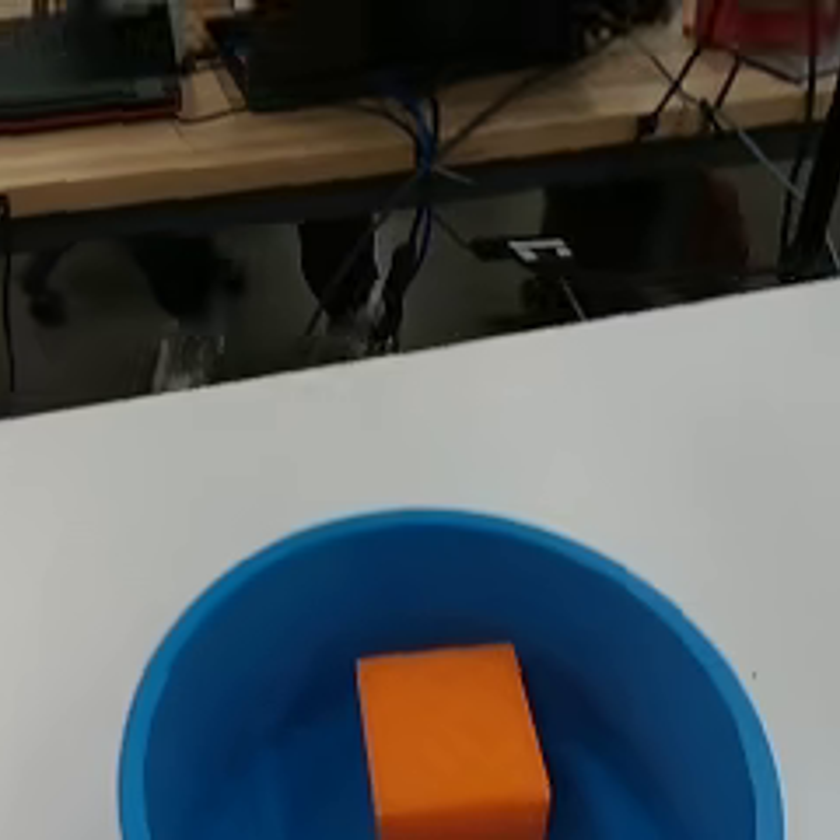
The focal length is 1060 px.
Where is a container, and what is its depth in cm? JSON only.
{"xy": [257, 701], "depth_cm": 34.0}
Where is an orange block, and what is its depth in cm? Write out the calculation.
Location: (453, 740)
Endpoints: (368, 754), (538, 739)
Size in pixels = sqrt((538 - 368)^2 + (754 - 739)^2) = 171 px
Physical size ≈ 5.1 cm
Distance from the camera = focal length * physical size / size in pixels = 1060 * 5.1 / 171 = 31.6 cm
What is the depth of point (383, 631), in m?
0.35
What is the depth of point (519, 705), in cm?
32.7
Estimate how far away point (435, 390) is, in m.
0.53
